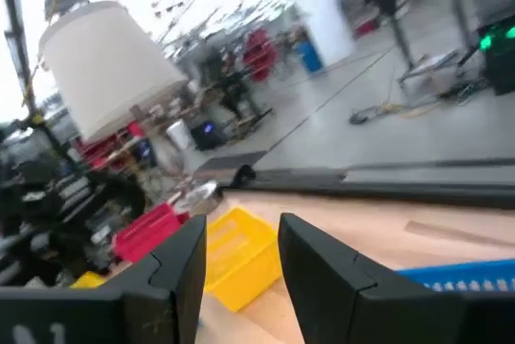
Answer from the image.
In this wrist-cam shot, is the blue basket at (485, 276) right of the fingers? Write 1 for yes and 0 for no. 1
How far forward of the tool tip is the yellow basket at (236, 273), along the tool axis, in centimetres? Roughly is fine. Around 20 cm to go.
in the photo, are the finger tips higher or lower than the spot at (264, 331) In the photo, the finger tips appear higher than the spot at (264, 331).
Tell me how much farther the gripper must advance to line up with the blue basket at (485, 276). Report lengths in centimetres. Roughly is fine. The blue basket at (485, 276) is 7 cm ahead.
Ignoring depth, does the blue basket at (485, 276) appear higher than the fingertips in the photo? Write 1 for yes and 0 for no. 0.
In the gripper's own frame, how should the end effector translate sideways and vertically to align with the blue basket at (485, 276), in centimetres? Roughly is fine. It's 17 cm right and 8 cm down in the gripper's frame.
